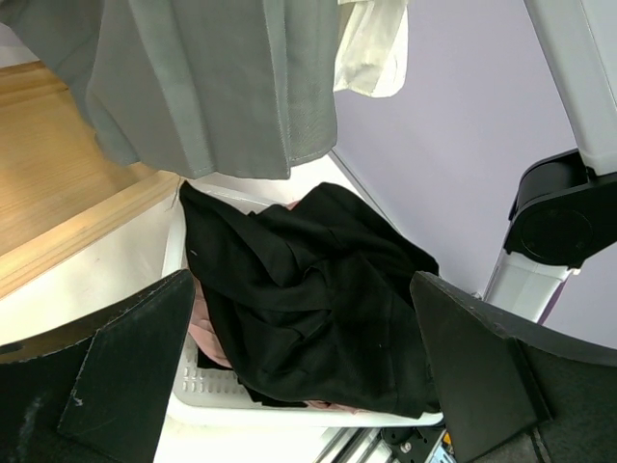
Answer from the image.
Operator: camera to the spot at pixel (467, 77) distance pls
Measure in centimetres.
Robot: 66 centimetres
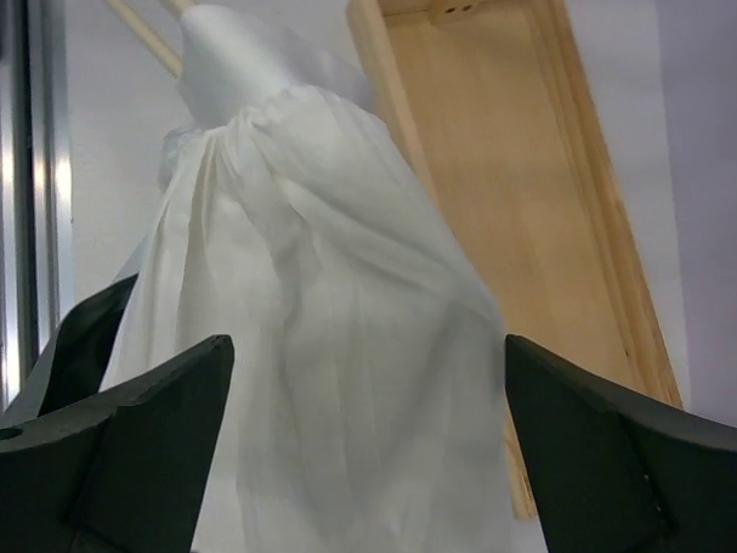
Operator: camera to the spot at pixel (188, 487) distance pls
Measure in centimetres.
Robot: 11 centimetres
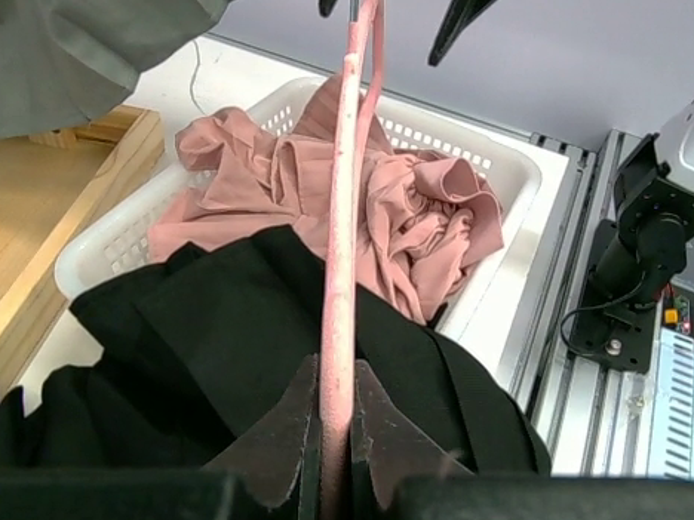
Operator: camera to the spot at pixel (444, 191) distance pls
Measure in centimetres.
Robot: 46 centimetres
